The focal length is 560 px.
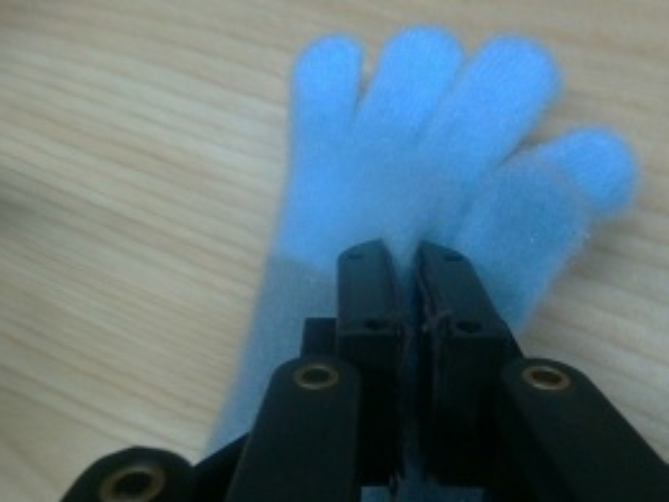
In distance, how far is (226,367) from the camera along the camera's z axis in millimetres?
133

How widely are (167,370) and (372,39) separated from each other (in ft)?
0.370

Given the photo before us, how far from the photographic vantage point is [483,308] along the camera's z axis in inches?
3.01

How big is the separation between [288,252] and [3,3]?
0.174 meters

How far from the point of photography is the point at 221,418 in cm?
12.5

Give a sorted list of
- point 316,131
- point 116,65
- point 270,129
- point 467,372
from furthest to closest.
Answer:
1. point 116,65
2. point 270,129
3. point 316,131
4. point 467,372

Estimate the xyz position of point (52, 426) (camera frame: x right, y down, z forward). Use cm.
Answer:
(-7.0, 4.3, 13.7)

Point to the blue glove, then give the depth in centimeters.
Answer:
(413, 152), 10.8 centimeters

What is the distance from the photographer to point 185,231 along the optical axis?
154mm

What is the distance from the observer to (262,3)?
0.186 m

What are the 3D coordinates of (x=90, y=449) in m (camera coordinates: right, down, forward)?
(-0.058, 0.048, 0.133)

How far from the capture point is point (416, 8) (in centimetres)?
17.3

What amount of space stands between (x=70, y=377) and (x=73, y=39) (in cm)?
12.0

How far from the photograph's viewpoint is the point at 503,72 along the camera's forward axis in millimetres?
109

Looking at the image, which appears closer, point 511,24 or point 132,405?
point 132,405

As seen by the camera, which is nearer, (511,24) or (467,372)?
(467,372)

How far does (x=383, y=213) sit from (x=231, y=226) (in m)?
0.060

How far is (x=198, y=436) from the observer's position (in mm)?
126
